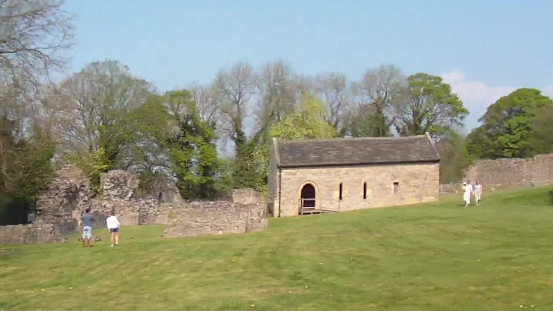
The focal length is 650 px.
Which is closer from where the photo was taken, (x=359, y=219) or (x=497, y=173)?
(x=359, y=219)

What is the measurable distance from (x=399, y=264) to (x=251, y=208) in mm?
13188

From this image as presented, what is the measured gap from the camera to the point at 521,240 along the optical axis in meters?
19.3

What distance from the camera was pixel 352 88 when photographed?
73.3 meters

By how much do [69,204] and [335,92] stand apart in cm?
4105

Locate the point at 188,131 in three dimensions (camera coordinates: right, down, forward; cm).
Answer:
(-775, -210, 5773)

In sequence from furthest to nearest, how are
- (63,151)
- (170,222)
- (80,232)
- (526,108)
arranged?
(526,108)
(63,151)
(80,232)
(170,222)

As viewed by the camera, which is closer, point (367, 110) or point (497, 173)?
point (497, 173)

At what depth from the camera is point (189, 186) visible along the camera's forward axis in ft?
189

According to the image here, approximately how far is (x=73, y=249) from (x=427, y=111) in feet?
167

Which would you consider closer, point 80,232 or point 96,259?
point 96,259

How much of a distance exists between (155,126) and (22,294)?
37646 millimetres

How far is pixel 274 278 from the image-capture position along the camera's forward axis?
1689 cm

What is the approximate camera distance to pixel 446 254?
718 inches

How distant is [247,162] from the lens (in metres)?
61.2

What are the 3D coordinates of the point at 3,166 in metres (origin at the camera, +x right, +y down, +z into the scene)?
(-11.35, 0.44, 27.06)

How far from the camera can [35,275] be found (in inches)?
803

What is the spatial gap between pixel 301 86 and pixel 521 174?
27.3 meters

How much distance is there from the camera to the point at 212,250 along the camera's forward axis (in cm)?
2147

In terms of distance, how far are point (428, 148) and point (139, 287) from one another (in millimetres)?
30142

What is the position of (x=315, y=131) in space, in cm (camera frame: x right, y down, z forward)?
(382, -236, 6364)

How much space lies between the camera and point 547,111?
201ft

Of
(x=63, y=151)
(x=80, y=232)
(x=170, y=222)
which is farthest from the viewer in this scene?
(x=63, y=151)
